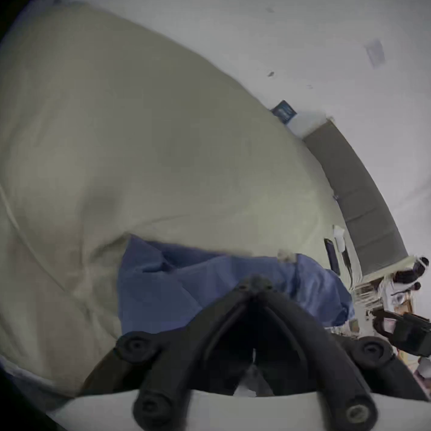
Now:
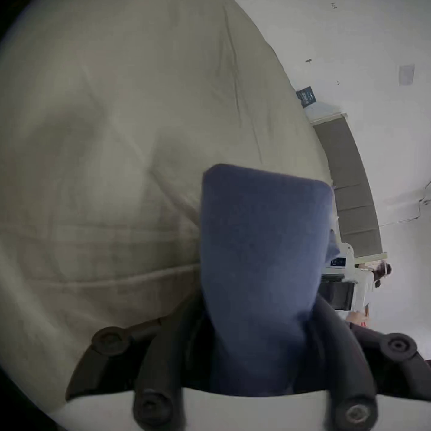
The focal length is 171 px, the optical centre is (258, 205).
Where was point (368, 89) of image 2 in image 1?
[345, 83]
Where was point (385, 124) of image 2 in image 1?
[377, 114]
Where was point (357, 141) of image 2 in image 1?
[355, 142]
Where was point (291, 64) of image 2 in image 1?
[256, 84]
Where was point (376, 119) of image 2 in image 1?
[366, 112]
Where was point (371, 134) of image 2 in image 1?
[366, 130]
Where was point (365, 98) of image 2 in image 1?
[345, 94]
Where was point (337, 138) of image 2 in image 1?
[328, 145]
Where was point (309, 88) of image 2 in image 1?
[283, 102]
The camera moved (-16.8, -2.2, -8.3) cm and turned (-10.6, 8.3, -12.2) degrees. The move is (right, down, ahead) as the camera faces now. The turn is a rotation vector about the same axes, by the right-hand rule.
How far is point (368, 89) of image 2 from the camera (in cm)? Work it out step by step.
Match in image 1: (345, 83)
Lens distortion: too large to triangulate
Depth by eye ~ 99.0 cm
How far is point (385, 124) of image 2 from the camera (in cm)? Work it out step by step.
Match in image 1: (377, 114)
Lens distortion: too large to triangulate
Depth by eye ~ 135.4 cm
